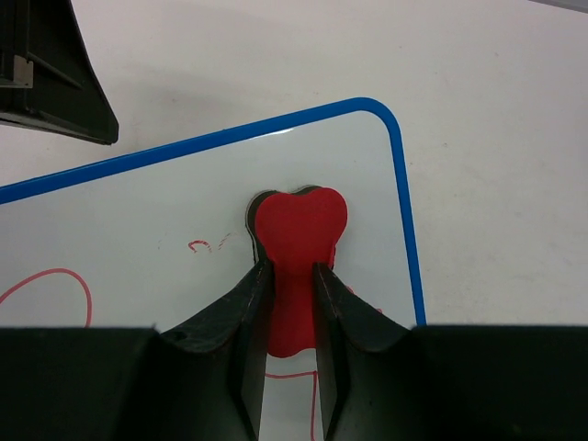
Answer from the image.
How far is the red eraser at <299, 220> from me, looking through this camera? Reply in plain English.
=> Roughly 13.9 centimeters.
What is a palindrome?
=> A palindrome is a word or phrase that reads the same forwards and backwards, such as "level".
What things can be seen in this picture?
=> There is a white board with a blue edge and red marks, a red bone-shaped object with a dark layer, black gripper fingers, and another black object at the upper left.
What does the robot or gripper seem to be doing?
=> Probably wiping marks off a board
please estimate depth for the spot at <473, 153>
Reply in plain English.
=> 31.8 centimeters.
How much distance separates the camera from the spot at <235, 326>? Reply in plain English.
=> Somewhere near 8.0 centimeters.
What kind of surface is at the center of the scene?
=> A whiteboard on a pale tabletop
